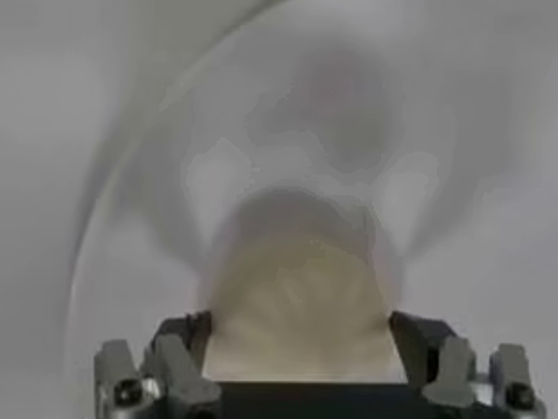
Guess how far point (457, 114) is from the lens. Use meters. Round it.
Point (457, 114) has a depth from the camera of 0.27 meters.
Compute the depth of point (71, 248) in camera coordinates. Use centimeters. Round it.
From the viewpoint of this photo, point (71, 248) is 25 centimeters away.
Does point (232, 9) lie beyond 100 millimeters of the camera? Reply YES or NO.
YES
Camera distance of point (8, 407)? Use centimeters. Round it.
The estimated depth of point (8, 407) from the camera is 25 centimeters.
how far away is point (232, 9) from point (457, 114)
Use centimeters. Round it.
The segment joining point (457, 114) and point (232, 9) has a length of 11 centimeters.
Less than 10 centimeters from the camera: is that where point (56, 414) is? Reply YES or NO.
NO
